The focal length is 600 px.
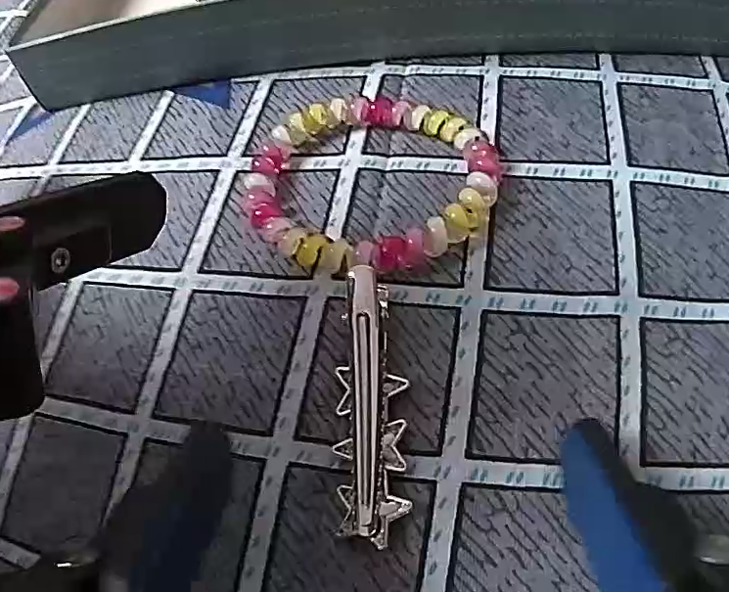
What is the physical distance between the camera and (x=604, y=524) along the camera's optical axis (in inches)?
3.50

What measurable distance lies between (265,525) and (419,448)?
0.126ft

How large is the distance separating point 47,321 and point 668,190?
0.186m

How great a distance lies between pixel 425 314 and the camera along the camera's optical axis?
0.477 ft

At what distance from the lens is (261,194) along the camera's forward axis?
0.165m

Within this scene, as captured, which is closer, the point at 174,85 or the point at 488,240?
the point at 488,240

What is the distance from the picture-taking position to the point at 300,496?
5.06 inches

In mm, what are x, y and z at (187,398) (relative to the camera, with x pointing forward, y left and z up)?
(145, 44, -26)

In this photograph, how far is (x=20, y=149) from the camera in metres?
0.213

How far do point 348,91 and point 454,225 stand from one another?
7.1 cm

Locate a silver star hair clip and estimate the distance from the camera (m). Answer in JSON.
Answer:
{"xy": [366, 414], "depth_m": 0.129}

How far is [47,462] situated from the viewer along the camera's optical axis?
0.466 feet

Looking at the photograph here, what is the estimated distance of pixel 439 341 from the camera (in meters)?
0.142

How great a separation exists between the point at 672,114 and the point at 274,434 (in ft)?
0.493

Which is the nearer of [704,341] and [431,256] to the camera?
[704,341]

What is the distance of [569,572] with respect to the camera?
11.0cm

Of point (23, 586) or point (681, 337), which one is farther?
point (681, 337)

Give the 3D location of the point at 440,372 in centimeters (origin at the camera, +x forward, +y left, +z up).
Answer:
(13.8, -1.8, -1.8)
